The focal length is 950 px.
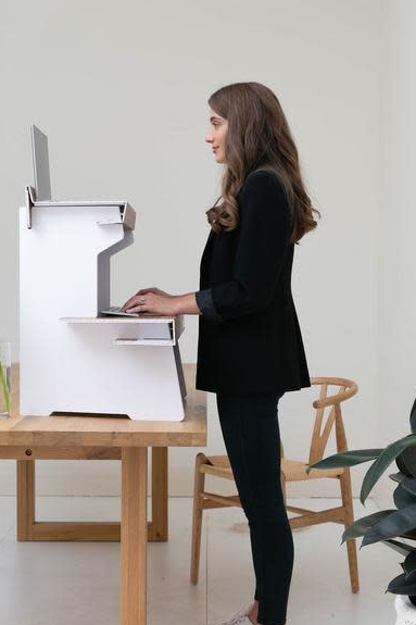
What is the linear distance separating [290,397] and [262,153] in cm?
233

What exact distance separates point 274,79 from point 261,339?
2415 mm

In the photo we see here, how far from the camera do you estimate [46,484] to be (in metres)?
4.62

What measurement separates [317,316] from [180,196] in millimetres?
873

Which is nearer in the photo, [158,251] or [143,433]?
[143,433]

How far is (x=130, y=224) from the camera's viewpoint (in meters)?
2.50

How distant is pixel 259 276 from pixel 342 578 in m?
1.53

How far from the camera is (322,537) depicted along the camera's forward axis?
12.9 feet

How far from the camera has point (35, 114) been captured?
455 centimetres

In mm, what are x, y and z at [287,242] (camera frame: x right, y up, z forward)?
(197, 173, 2380)

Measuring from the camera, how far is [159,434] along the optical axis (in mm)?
2244

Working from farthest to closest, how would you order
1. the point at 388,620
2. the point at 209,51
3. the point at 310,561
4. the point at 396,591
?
the point at 209,51 > the point at 310,561 > the point at 388,620 > the point at 396,591

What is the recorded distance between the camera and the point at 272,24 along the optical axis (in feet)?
14.8

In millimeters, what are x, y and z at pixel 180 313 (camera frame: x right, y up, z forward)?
(-70, -3, 2445)

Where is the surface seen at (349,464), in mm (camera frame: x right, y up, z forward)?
(304, -327, 2054)

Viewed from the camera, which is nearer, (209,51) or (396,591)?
(396,591)

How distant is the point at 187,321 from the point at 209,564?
55.2 inches

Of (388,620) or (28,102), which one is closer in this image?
(388,620)

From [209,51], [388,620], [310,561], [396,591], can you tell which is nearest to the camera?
[396,591]

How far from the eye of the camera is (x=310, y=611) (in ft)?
9.99

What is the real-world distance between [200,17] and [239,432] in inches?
106

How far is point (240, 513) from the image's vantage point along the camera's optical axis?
434cm

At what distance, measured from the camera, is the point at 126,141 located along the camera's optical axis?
14.9ft
